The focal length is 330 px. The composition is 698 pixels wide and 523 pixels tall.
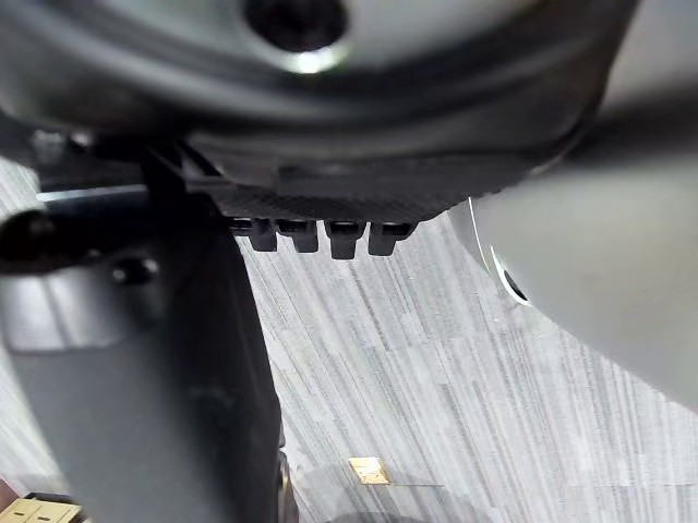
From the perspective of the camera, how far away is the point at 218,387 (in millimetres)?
66

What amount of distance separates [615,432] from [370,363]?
0.615 meters

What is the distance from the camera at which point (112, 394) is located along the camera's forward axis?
53 mm

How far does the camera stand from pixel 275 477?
0.277 feet

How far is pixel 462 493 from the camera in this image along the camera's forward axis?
3.456ft

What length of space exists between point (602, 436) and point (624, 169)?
1.008 m

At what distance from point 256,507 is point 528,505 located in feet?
4.048

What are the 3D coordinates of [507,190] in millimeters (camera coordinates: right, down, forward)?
(43, -22, 94)

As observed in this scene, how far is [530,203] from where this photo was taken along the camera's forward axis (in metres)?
0.090

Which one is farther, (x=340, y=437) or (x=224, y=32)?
(x=340, y=437)

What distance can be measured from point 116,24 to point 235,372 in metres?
0.060

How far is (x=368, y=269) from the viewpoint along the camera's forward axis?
82.6cm

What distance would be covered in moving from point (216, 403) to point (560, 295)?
9.8cm

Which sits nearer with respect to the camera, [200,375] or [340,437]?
[200,375]

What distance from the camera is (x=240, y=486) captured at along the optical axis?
0.069m

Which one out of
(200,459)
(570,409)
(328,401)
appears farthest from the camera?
(328,401)

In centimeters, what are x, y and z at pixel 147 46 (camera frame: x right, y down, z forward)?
(-2.6, -2.8, 4.1)

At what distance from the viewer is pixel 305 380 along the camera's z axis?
109.3 cm

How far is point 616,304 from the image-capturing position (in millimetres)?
86

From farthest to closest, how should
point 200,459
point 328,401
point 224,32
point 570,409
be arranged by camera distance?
point 328,401, point 570,409, point 200,459, point 224,32

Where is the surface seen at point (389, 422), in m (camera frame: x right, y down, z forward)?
(0.109, 0.483, 1.034)

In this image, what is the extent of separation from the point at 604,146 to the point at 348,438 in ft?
4.068

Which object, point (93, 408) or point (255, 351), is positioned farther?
point (255, 351)
